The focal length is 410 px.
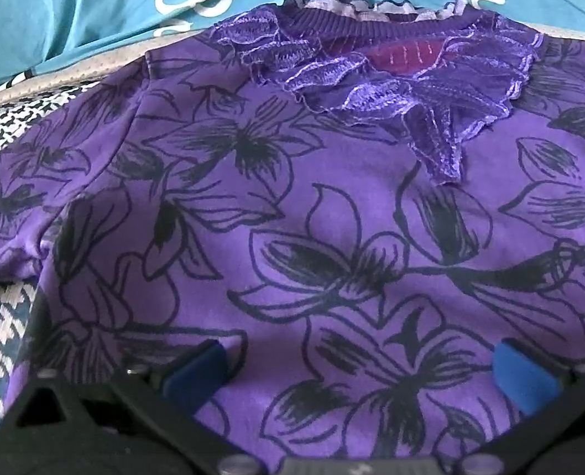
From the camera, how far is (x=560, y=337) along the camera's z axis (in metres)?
0.14

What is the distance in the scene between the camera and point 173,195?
0.21 meters

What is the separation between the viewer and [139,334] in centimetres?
16.0

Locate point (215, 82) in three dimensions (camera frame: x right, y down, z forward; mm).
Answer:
(-55, -106, 270)

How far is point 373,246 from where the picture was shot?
18.3cm

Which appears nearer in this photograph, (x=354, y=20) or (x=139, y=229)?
(x=139, y=229)

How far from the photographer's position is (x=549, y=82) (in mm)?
243

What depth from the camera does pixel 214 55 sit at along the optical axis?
0.29m

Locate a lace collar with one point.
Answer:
[406, 87]

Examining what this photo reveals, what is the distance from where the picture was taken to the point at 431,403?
13.4cm

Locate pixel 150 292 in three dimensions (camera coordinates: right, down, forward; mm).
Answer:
(-63, 23, 173)

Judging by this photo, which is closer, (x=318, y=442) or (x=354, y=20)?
(x=318, y=442)

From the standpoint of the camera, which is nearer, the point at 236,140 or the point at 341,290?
the point at 341,290

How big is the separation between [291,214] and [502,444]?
15.1cm

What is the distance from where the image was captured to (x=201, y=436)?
2.83 inches

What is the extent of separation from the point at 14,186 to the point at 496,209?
0.29 metres

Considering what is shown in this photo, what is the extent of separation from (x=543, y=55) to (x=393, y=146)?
178 millimetres

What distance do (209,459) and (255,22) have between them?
0.32m
